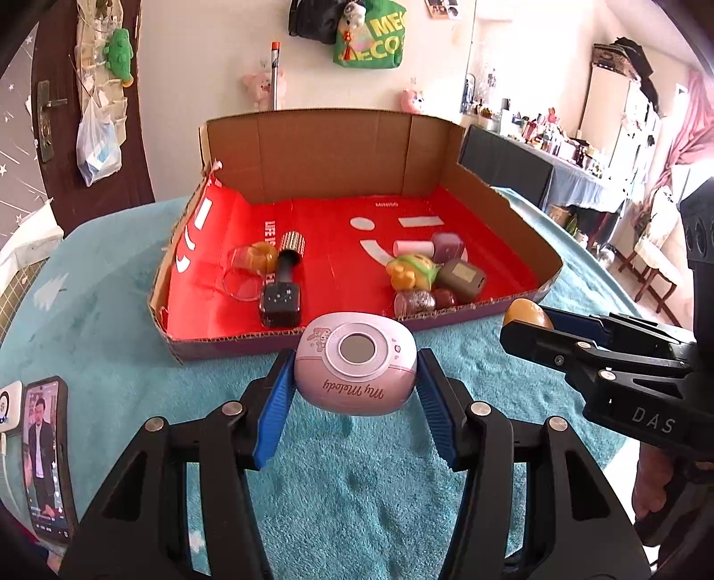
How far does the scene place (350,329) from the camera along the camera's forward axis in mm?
112

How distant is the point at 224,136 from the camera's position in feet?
0.968

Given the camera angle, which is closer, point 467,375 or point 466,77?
point 467,375

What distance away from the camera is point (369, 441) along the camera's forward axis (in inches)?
6.38

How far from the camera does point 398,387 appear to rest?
3.93 inches

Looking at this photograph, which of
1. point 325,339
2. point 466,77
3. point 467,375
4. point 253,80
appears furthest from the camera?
point 466,77

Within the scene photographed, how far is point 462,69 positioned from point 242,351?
1.747m

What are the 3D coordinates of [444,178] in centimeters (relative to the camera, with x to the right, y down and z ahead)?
(14.6, -17.3, 40.6)

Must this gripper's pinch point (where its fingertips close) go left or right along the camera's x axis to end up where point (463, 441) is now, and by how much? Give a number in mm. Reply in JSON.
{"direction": "right", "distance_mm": 32}

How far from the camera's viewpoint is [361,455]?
0.504 feet

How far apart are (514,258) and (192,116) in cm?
143.4

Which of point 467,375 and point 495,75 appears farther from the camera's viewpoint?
point 495,75

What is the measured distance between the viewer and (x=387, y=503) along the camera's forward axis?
0.424 feet

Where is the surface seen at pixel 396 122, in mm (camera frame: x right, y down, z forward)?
(60, -230, 340)

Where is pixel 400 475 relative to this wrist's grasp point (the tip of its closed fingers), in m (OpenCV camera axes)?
(0.029, 0.087, 0.013)

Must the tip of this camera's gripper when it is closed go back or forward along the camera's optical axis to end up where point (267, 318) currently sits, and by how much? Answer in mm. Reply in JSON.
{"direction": "forward", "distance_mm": 81}

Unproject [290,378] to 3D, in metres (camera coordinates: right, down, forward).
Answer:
(-0.026, 0.038, 0.107)

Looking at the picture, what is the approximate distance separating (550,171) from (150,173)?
77.94 inches

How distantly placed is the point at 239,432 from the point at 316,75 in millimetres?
1421

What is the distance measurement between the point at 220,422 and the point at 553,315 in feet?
0.601

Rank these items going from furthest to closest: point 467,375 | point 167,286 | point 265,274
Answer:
point 265,274, point 467,375, point 167,286

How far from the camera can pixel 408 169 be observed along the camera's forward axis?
1.297 feet

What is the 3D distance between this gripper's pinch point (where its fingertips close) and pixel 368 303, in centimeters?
12.0

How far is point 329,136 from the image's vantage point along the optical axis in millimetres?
335

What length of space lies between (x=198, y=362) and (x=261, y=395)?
141mm

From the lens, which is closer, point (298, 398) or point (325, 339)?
point (325, 339)

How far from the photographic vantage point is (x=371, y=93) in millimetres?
1157
